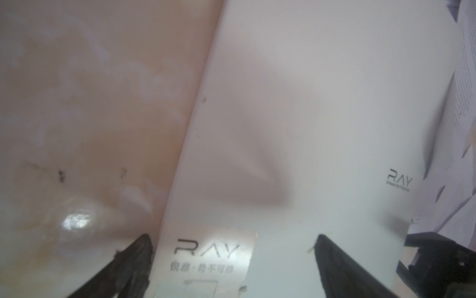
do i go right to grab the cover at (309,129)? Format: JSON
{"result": true}
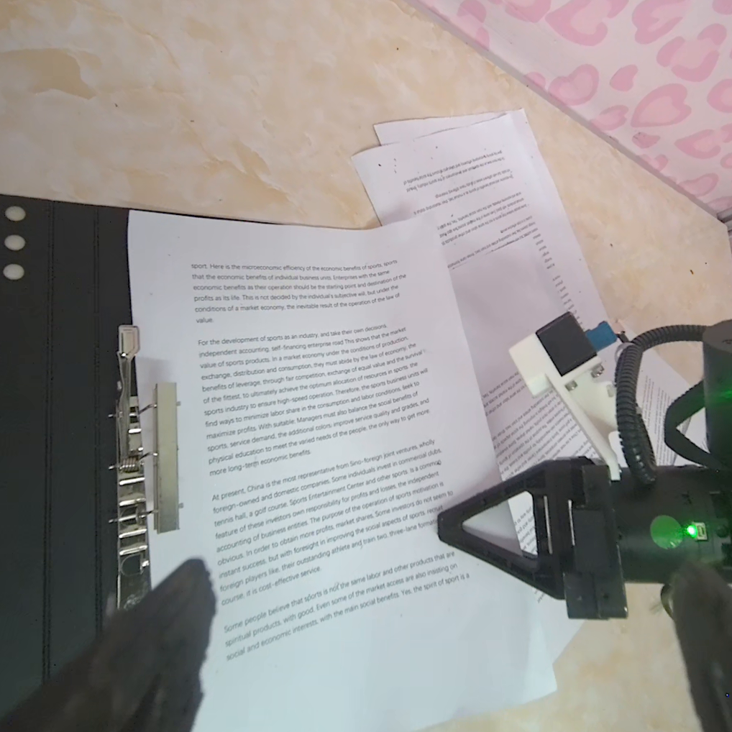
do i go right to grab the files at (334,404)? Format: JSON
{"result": false}
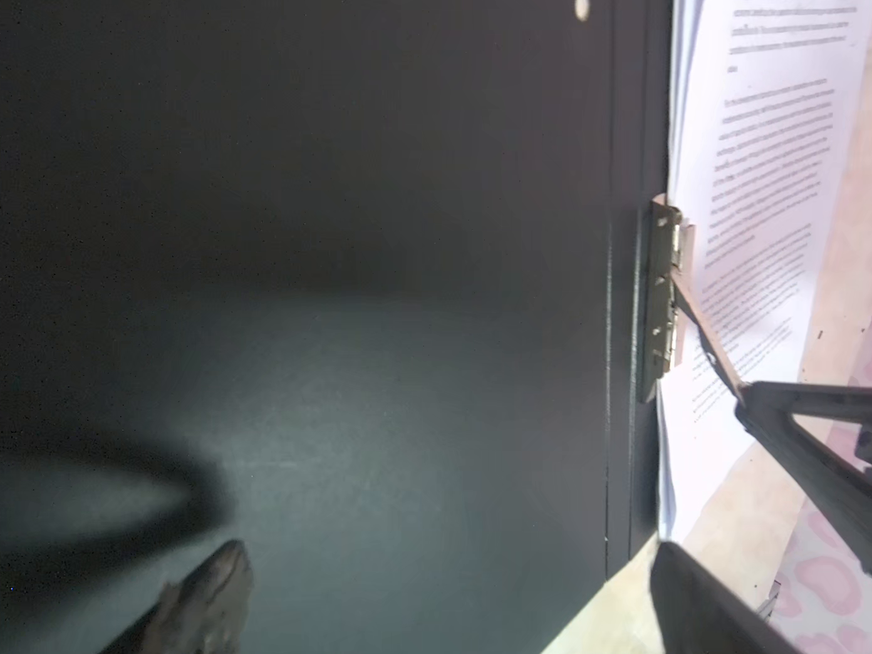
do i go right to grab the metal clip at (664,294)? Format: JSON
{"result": true}
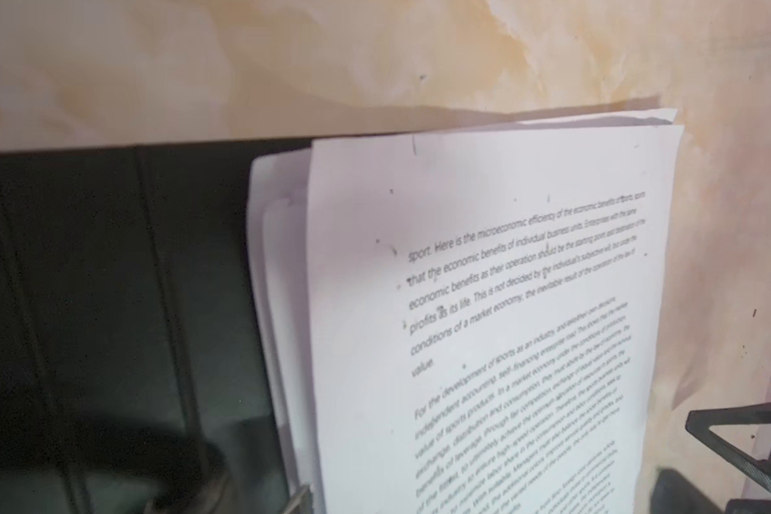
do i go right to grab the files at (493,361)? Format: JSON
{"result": true}
